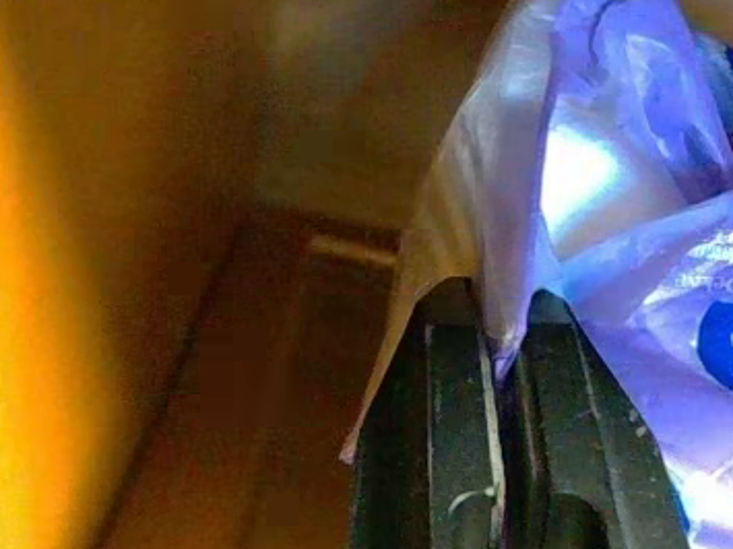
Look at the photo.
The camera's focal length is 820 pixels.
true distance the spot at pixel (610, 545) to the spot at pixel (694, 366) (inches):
2.0
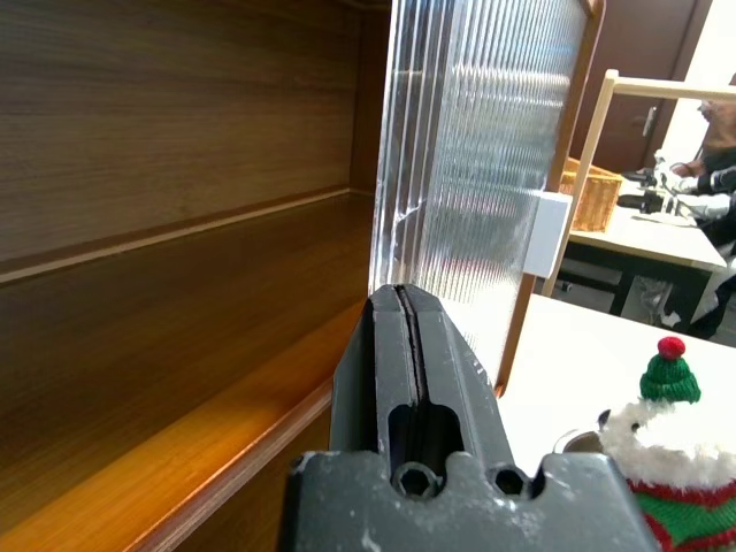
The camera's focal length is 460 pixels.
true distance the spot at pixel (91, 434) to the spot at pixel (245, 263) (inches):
6.8
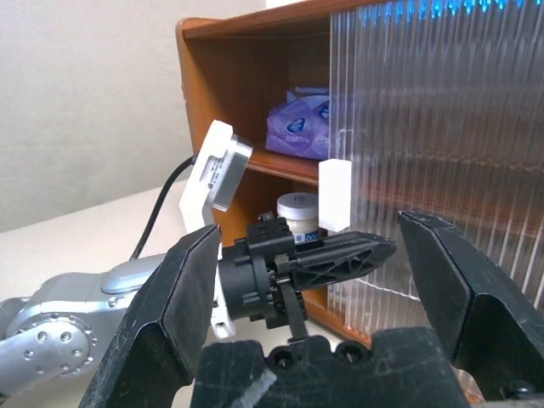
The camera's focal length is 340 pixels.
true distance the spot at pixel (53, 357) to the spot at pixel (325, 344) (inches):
7.7
